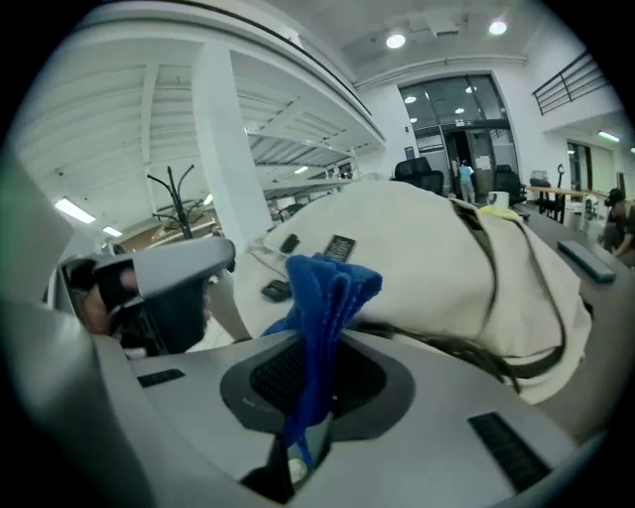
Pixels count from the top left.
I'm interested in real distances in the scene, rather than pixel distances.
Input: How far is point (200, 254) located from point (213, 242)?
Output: 0.014 m
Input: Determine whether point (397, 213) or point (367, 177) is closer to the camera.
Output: Point (397, 213)
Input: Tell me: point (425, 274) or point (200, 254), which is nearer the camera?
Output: Point (200, 254)
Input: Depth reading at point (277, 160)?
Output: 1.568 m
